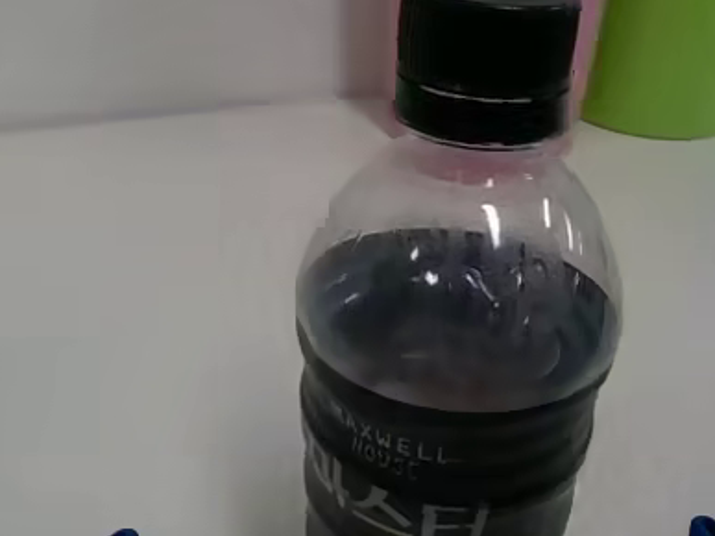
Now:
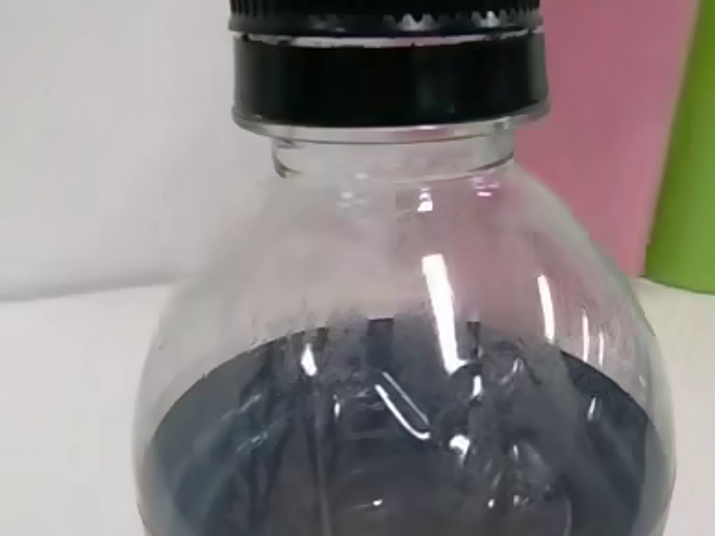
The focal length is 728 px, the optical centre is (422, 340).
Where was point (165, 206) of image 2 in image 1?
[101, 34]
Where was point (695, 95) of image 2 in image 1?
out of view
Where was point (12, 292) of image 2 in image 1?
out of view
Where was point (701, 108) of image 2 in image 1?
out of view
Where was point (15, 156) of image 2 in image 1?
out of view
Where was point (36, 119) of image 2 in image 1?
out of view
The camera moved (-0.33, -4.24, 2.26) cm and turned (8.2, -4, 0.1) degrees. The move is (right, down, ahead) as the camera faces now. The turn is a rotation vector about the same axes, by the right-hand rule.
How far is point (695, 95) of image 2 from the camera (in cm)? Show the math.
In image 1: out of view, so can't triangulate
Estimated depth ≈ 50.3 cm
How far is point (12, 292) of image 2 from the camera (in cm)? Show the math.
In image 1: out of view, so can't triangulate
Estimated depth ≈ 51.7 cm
